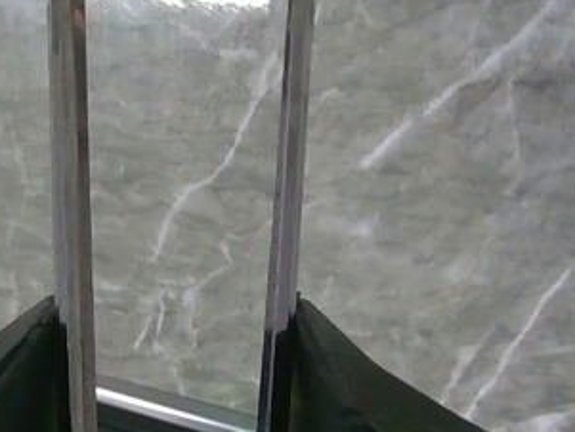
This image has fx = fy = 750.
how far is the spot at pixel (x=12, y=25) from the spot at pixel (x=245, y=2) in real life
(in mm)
94mm.

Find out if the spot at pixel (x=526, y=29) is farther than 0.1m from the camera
Yes.

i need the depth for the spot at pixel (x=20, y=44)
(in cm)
27.9cm.

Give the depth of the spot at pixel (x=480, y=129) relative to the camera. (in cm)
25.0cm.

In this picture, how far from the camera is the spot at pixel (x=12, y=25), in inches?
10.8in.

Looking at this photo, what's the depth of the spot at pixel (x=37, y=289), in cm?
34.7cm.

